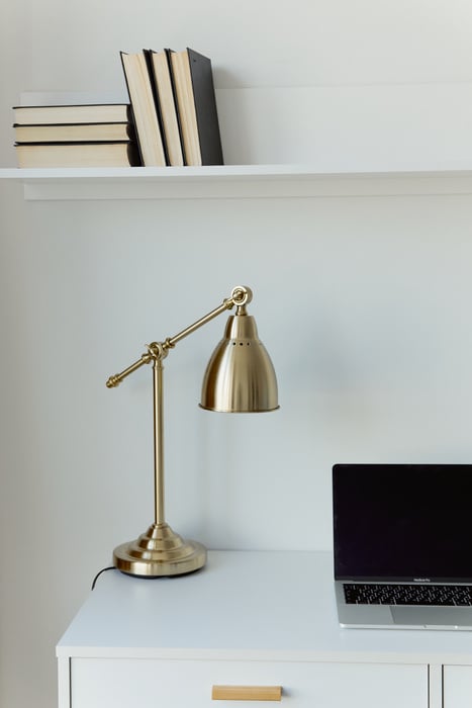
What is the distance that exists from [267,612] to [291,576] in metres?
0.19

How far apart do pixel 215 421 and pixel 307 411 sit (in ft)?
0.63

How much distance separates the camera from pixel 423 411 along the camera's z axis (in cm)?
175

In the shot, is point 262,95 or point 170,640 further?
point 262,95

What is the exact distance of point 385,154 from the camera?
1699 millimetres

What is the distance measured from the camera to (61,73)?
1.75 m

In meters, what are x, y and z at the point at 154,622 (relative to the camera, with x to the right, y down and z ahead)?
(-0.13, 0.44, 1.41)

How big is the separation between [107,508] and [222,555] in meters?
0.26

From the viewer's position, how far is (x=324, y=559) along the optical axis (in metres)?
1.73

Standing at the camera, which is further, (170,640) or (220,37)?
(220,37)

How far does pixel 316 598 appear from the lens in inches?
59.5

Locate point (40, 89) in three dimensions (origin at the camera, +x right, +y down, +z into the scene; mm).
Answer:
(-396, -537, 1752)

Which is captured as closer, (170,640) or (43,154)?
(170,640)

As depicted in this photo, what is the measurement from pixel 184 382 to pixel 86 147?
0.51 metres

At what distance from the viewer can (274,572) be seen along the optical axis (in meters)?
1.65

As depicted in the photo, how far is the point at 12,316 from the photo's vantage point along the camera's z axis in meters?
1.79

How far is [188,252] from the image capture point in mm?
1758

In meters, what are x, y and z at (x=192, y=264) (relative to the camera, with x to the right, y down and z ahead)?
(-0.09, -0.18, 1.76)

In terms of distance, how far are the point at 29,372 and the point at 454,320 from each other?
2.88ft

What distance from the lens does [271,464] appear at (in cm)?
178

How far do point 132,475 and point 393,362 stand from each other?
587 mm
